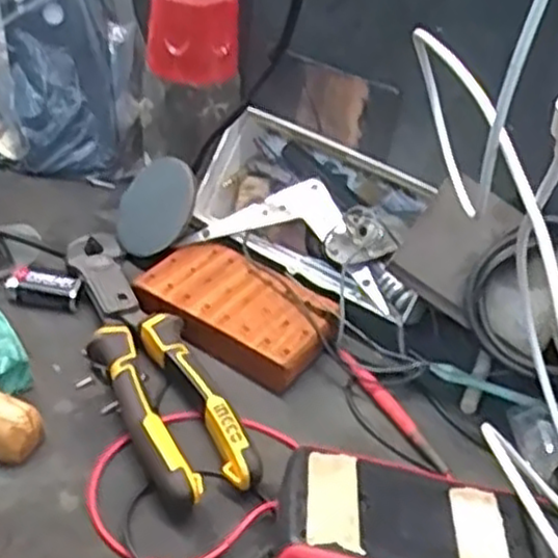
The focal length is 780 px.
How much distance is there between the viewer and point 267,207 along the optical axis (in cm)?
54.6

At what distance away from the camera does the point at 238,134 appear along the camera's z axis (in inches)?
21.96

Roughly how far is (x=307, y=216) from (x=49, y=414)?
22.5cm

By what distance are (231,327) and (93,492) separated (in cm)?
13.2

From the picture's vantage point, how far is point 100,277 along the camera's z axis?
1.680ft

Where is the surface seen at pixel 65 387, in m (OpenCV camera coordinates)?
(-0.128, 0.065, 0.466)

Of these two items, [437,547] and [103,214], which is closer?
[437,547]

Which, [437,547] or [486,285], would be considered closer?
[437,547]

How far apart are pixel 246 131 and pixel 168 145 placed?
0.222 feet

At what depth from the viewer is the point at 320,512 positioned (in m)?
0.361

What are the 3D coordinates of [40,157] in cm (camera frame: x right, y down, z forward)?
(-19.1, -9.7, 62.2)

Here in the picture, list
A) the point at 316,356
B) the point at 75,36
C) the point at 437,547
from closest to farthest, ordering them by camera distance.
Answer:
the point at 437,547 → the point at 316,356 → the point at 75,36

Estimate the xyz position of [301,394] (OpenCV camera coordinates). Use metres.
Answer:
(0.014, 0.072, 0.485)

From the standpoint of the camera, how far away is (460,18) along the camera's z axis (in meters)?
0.496

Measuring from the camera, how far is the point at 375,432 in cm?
47.4

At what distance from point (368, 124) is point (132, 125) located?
0.201 metres

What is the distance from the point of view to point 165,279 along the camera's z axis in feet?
1.687

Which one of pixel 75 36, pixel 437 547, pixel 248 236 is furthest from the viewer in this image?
pixel 75 36

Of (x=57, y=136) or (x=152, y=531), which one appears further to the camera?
(x=57, y=136)

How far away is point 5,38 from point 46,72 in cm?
4.1

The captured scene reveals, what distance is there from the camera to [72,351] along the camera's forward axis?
1.566ft

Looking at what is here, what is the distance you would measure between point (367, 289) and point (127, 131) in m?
0.251

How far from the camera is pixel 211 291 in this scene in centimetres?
50.4
